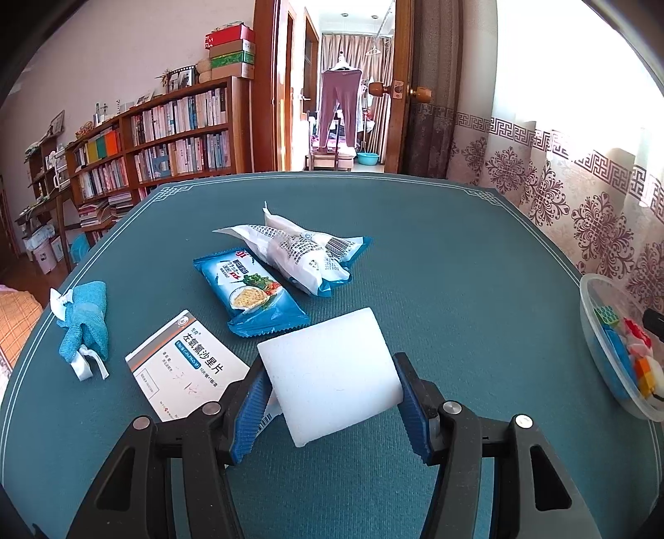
Query: camera to the spot at pixel (372, 150) distance pls
Use cm.
Result: 378.7
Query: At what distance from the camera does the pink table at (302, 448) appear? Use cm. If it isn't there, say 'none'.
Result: none
Query: Give me the range from the camera to the bookshelf at (166, 137). Use cm. If it isn't there, say 'none'.
Result: 101.6
Query: Point to the blue noodle packet, then give the depth in cm. If it isn't there, say 'none'.
Result: (249, 290), 18.2 cm
Query: Identify whichever of the spot at pixel (294, 409) and the spot at pixel (310, 153) lies farther from the camera.
Result: spot at pixel (310, 153)
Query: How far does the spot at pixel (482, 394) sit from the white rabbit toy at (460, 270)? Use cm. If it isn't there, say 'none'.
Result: none
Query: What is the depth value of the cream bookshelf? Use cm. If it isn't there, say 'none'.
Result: none
Query: Point to an open doorway. If it isn't there, say 'none'.
Result: (349, 104)
Query: Is there a teal table mat in view? Write 1 for yes and 0 for no.
Result: 1
